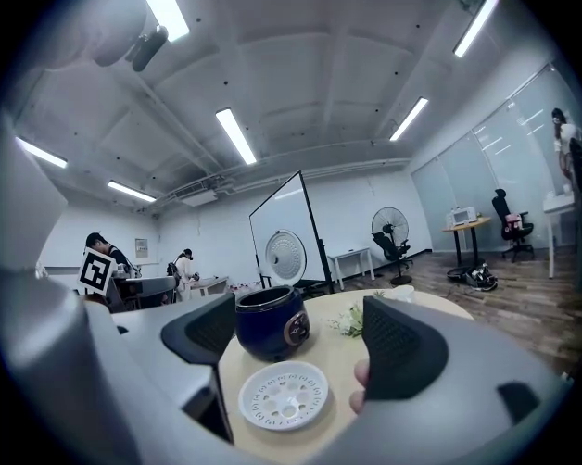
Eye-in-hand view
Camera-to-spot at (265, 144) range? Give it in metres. around 3.12 m
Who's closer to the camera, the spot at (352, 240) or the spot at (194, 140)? the spot at (194, 140)
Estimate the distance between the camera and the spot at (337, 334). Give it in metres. around 0.47 m
